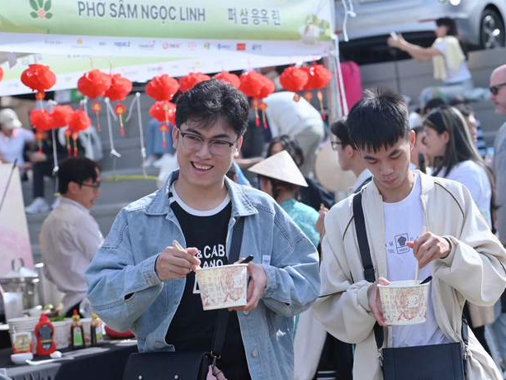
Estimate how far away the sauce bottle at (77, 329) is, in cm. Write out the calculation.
Edges: (75, 309), (78, 348)
True size ≈ 23.5 cm
Size in the image = sqrt((78 - 75)^2 + (348 - 309)^2) = 39 px
Focal length ≈ 780 px
Depth = focal length * true size / size in the image = 780 * 23.5 / 39 = 470.0 cm
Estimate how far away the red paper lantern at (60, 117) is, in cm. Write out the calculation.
Edges: (49, 113), (72, 113)
True size ≈ 21.3 cm
Size in the image = 72 - 49 = 23 px
Depth = focal length * true size / size in the image = 780 * 21.3 / 23 = 722.3 cm
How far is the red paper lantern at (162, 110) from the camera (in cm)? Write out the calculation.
Edges: (149, 111), (175, 111)
True size ≈ 20.8 cm
Size in the image = 175 - 149 = 26 px
Depth = focal length * true size / size in the image = 780 * 20.8 / 26 = 624.0 cm
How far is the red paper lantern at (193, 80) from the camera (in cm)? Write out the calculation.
Edges: (180, 90), (209, 76)
True size ≈ 24.4 cm
Size in the image = sqrt((209 - 180)^2 + (90 - 76)^2) = 32 px
Depth = focal length * true size / size in the image = 780 * 24.4 / 32 = 594.8 cm
